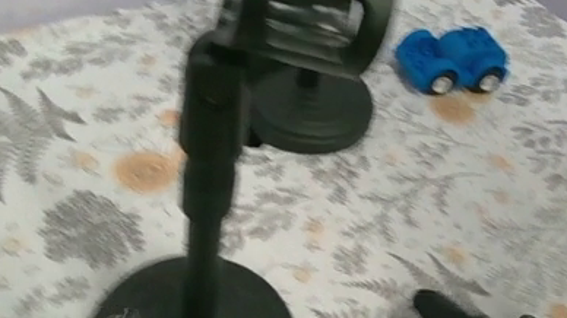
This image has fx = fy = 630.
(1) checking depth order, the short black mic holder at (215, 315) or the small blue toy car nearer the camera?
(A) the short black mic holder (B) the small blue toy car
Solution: (A) the short black mic holder
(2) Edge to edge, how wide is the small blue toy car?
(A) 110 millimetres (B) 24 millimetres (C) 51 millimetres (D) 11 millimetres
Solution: (C) 51 millimetres
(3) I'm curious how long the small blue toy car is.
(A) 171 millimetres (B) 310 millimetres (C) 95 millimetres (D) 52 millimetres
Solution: (C) 95 millimetres
